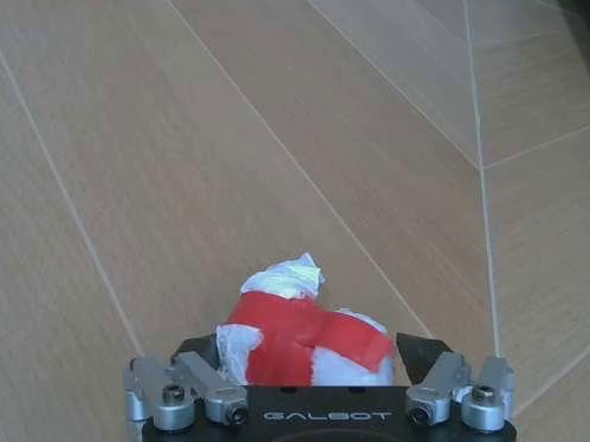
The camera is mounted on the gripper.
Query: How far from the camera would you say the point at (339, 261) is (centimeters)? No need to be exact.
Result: 28
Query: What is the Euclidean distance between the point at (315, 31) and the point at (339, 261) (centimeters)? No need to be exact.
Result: 26
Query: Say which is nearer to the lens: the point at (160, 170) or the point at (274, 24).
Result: point at (160, 170)
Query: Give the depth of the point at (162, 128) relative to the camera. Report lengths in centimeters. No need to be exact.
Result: 31
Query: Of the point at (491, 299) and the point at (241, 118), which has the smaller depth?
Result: point at (491, 299)
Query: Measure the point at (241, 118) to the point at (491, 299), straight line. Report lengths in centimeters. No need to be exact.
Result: 21
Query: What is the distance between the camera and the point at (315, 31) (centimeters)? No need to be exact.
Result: 44
